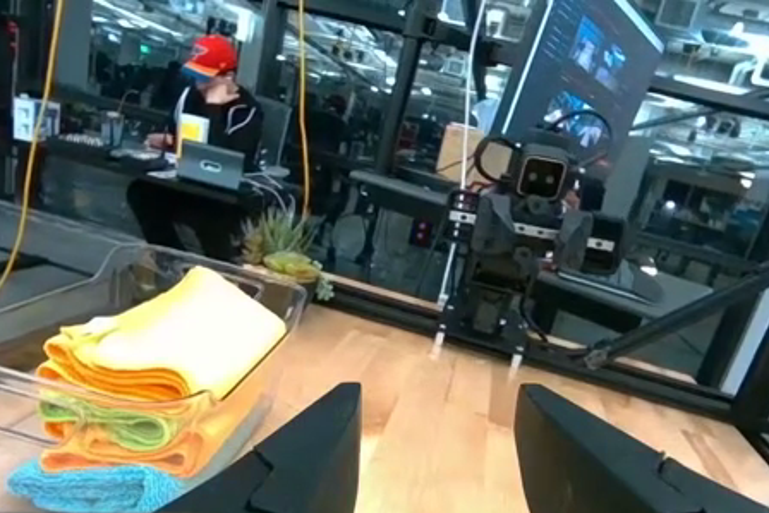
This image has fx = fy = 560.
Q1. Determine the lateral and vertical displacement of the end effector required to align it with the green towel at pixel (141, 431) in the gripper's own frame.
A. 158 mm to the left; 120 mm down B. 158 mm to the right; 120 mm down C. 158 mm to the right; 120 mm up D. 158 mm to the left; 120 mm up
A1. A

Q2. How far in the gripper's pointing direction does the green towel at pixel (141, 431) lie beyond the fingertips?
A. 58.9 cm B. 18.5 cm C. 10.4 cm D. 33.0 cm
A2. B

